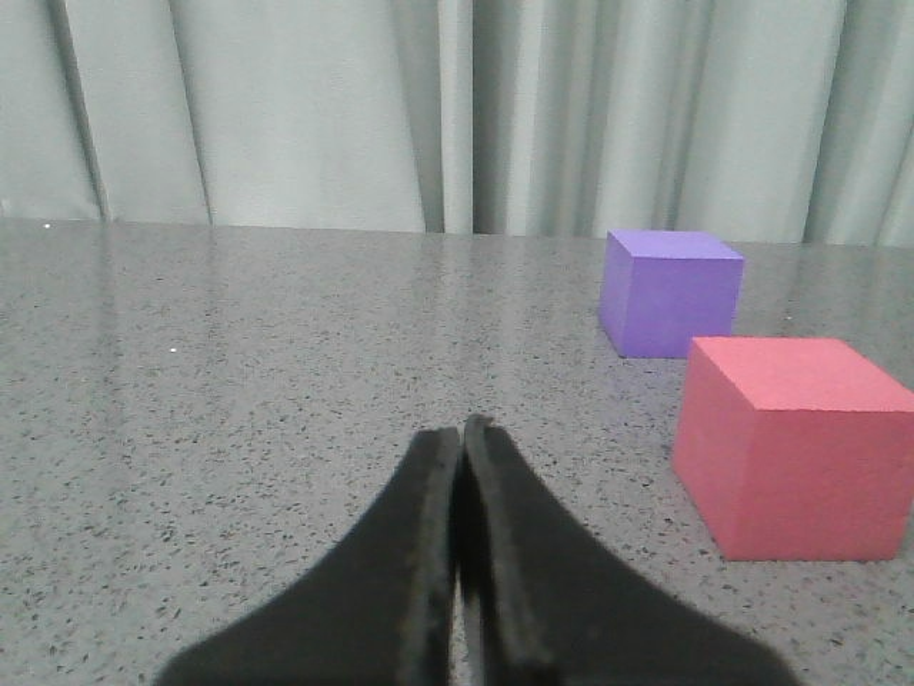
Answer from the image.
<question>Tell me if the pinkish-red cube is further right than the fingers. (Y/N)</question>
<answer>Y</answer>
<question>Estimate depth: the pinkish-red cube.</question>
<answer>0.228 metres</answer>
